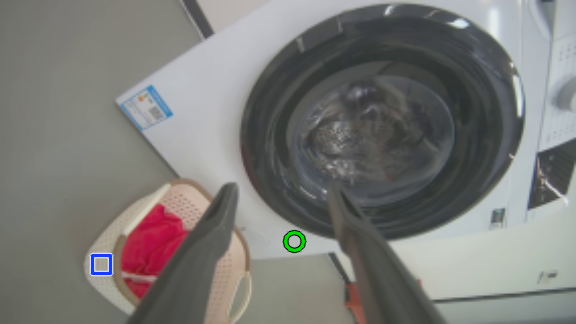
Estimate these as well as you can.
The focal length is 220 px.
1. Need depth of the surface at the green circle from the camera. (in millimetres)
687
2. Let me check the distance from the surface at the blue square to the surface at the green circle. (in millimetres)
481
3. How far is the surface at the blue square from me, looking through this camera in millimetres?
330
